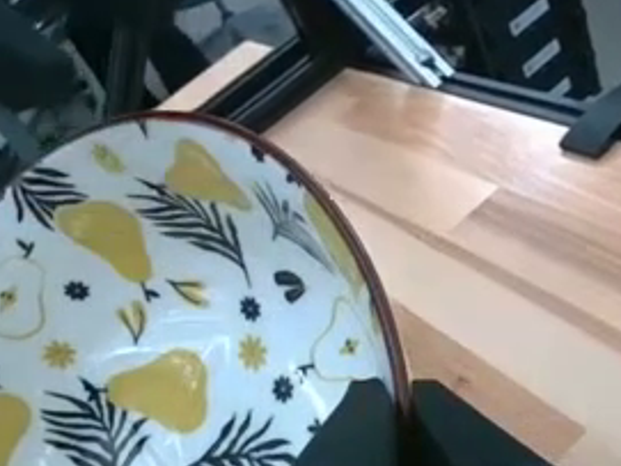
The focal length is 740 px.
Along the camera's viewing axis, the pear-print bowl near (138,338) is 16.2 centimetres out.
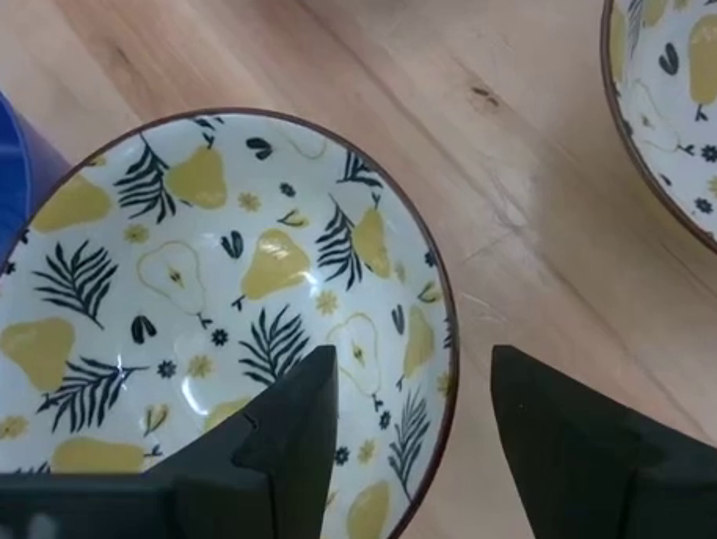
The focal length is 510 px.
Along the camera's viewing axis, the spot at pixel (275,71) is 18.6 centimetres out.
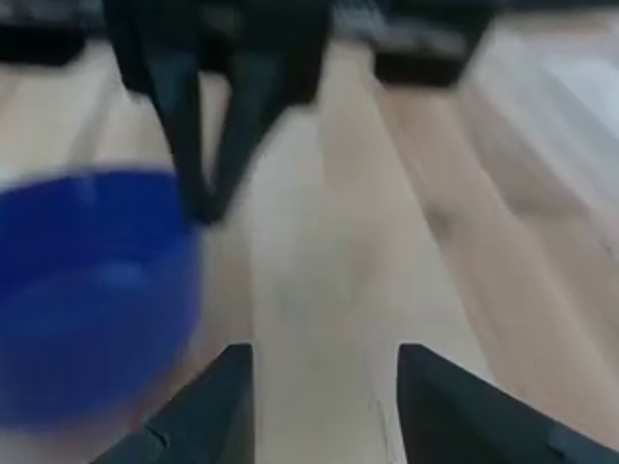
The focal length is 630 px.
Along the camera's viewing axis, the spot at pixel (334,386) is 22.5 centimetres out.
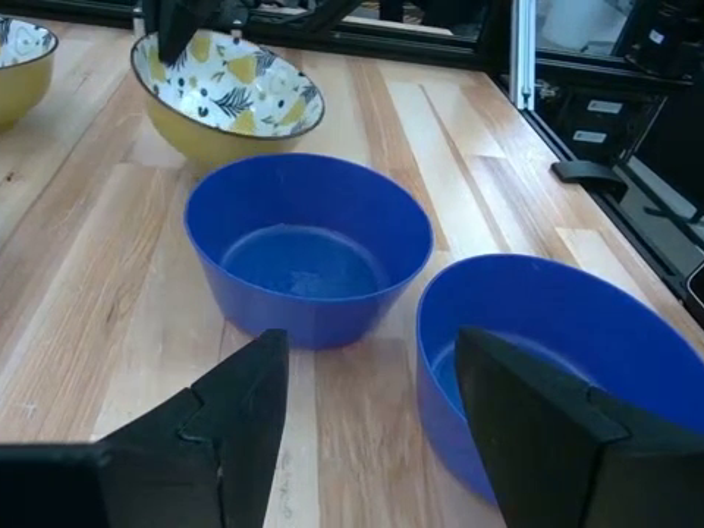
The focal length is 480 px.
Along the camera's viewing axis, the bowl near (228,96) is 34.5 centimetres out.
